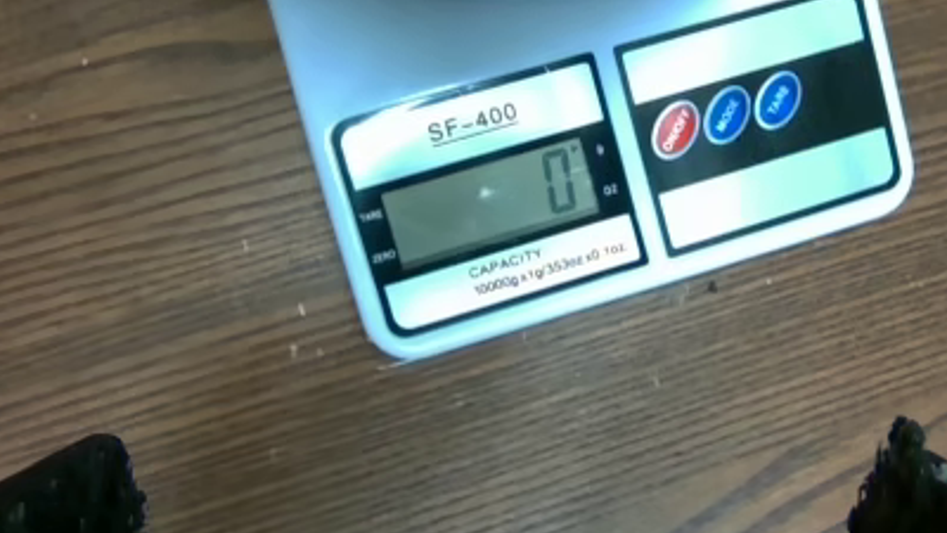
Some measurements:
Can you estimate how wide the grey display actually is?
Approx. 0.019 m

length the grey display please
Approx. 0.052 m

